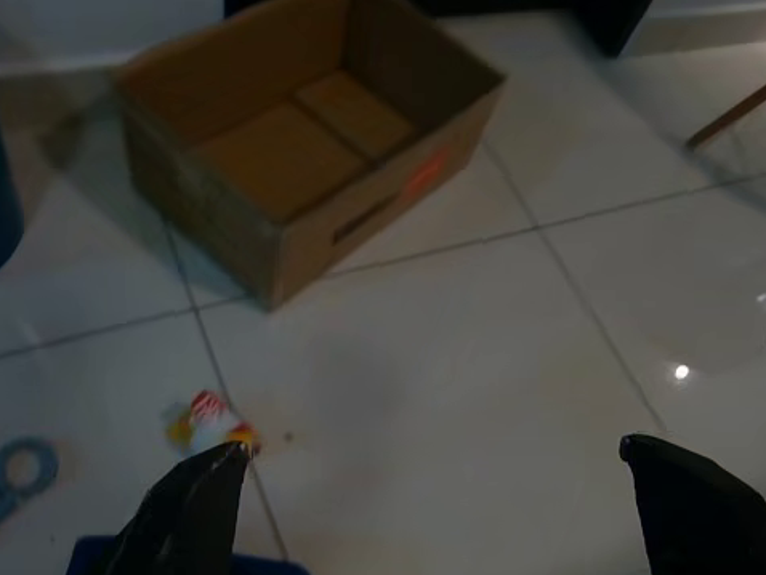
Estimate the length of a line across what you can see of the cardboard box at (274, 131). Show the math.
Physical size ≈ 48.1 cm
Edge pixels: (165, 214), (425, 18)
Apparent size = √((425 − 165)² + (214 − 18)²) = 326 px
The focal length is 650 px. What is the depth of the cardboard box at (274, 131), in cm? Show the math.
Distance from the camera = focal length × physical size / apparent size = 650 × 48.1 / 326 = 95.9 cm
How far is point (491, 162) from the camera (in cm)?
111.4
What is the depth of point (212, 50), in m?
0.861
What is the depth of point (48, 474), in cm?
73.7
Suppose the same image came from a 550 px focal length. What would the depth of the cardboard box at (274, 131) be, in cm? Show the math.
Distance from the camera = focal length × physical size / apparent size = 550 × 48.1 / 326 = 81.2 cm
